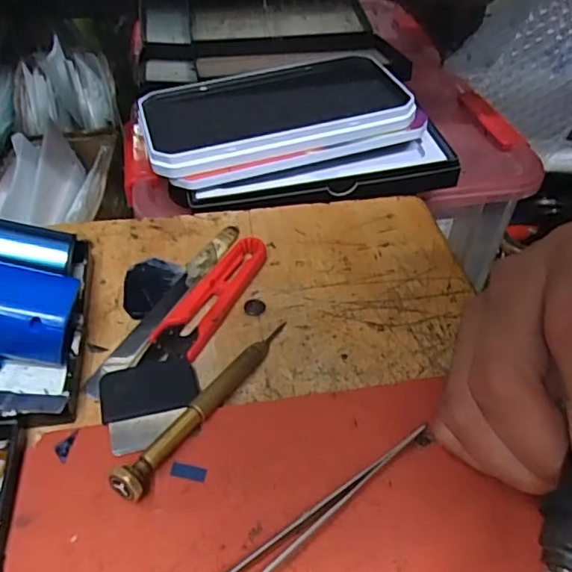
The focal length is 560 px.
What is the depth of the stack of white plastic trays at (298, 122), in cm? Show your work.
Opposite edges: (147, 149), (414, 96)
Actual size parallel to the image plane ≈ 19.2 cm
Apparent size = √((414 − 147)² + (149 − 96)²) = 272 px
Depth = focal length × actual size / apparent size = 560 × 19.2 / 272 = 39.5 cm
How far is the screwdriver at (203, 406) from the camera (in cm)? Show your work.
Opposite edges: (286, 322), (116, 493)
Actual size parallel to the image plane ≈ 10.0 cm
Apparent size = √((286 − 116)² + (493 − 322)²) = 241 px
Depth = focal length × actual size / apparent size = 560 × 10.0 / 241 = 23.2 cm
